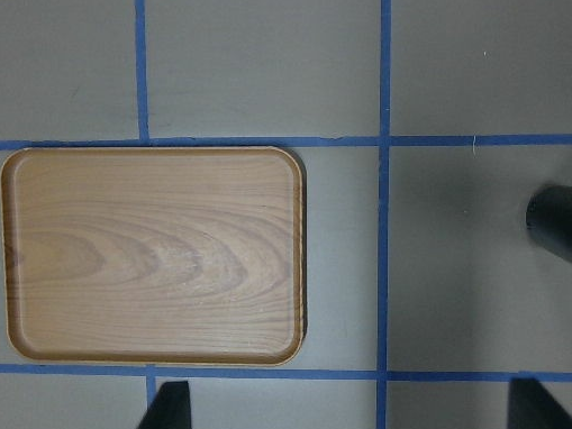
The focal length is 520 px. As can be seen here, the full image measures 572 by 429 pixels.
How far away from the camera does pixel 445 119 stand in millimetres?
502

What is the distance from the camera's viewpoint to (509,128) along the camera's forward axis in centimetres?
49.7

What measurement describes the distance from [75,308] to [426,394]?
0.38 metres

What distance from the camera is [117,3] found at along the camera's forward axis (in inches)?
20.48

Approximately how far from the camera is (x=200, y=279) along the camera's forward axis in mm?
541

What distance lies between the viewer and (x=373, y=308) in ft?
1.74

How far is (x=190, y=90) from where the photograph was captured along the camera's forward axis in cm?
52.3

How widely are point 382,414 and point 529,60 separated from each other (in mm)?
385

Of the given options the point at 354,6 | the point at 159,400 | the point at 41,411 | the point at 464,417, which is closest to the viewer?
the point at 159,400

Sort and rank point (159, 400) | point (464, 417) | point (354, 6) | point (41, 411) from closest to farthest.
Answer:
point (159, 400) < point (354, 6) < point (464, 417) < point (41, 411)

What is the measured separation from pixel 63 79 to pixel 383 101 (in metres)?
0.32

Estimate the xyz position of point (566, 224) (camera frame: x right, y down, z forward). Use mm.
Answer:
(227, 8, 411)

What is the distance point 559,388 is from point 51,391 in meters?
0.53

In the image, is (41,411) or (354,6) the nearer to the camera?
(354,6)

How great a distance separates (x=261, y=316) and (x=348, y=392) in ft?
0.40

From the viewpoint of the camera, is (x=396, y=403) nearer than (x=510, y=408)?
No

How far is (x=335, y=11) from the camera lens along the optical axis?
501 mm

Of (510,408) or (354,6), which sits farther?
(354,6)

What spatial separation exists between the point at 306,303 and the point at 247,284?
0.207ft

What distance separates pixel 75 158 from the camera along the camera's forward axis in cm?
54.0

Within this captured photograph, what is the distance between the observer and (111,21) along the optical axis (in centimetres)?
52.3

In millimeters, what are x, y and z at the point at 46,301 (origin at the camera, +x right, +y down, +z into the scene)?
(-251, 91, 559)

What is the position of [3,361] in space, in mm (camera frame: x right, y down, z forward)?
(-302, 157, 573)
